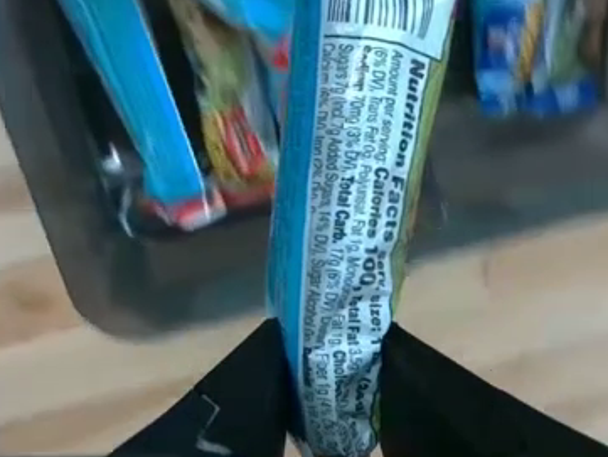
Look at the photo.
For this image, determine the depth of the point at (49, 129).
23.9cm.
Can you measure the point at (597, 107) to the point at (49, 129)?
27.0cm.
What's the range from the camera to the point at (24, 380)?
27.7cm.
Tell me the distance between the point at (479, 371) and the point at (24, 380).
26.4cm.
Which one is farther, camera-wise: the point at (17, 194) or the point at (334, 44)?
The point at (17, 194).
